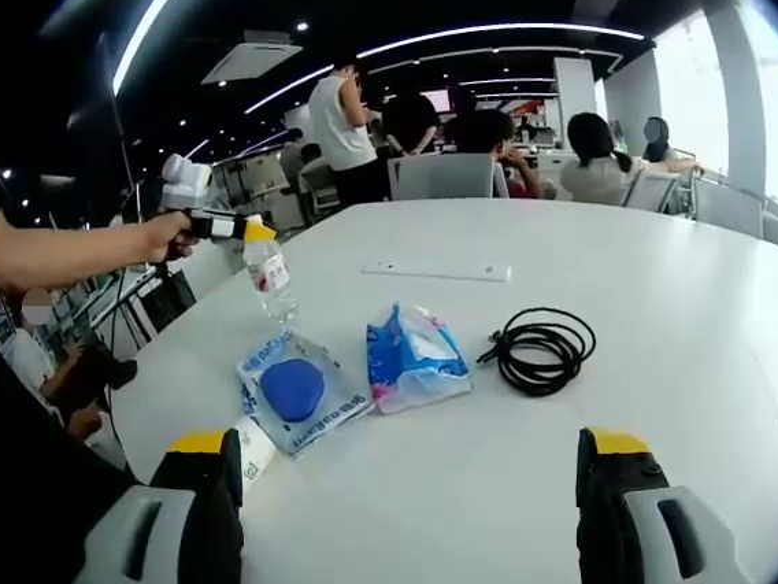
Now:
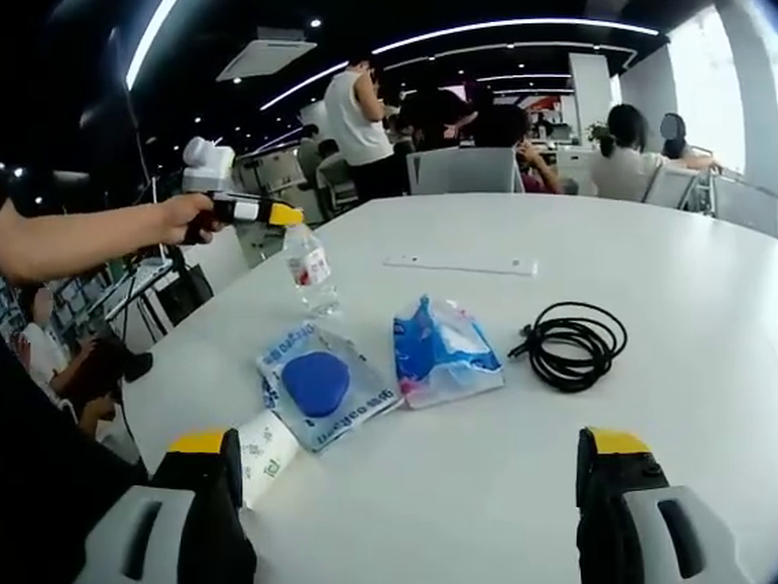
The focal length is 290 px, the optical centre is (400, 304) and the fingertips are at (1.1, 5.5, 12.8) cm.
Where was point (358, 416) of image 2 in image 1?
[331, 420]
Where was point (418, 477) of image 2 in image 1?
[388, 479]
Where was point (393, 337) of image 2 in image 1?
[367, 344]
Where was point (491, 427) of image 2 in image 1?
[458, 430]
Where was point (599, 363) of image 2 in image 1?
[568, 367]
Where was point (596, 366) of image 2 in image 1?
[565, 370]
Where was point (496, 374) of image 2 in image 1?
[463, 380]
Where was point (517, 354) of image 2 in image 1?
[486, 359]
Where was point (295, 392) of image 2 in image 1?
[272, 398]
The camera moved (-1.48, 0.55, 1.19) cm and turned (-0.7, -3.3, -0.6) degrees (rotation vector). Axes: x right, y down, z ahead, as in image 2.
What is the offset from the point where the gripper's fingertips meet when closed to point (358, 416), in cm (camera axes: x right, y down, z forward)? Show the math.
Same point in image 1: (331, 420)
Lens distortion: too large to triangulate
Estimated depth: about 28.3 cm
Right of the camera: about -4.4 cm
Down from the camera: about 11.6 cm
Offset = (right, down, depth) - fingertips = (-4.4, 11.6, 28.3) - (1.1, 5.5, 12.8) = (-5.5, 6.1, 15.5) cm
Between the fingers? no
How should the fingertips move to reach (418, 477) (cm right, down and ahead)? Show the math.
Same point in image 1: (388, 479)
Lens distortion: too large to triangulate
Estimated depth: about 22.2 cm
Right of the camera: about 1.6 cm
Down from the camera: about 15.3 cm
Offset = (right, down, depth) - fingertips = (1.6, 15.3, 22.2) - (1.1, 5.5, 12.8) = (0.5, 9.8, 9.4) cm
Between the fingers? no
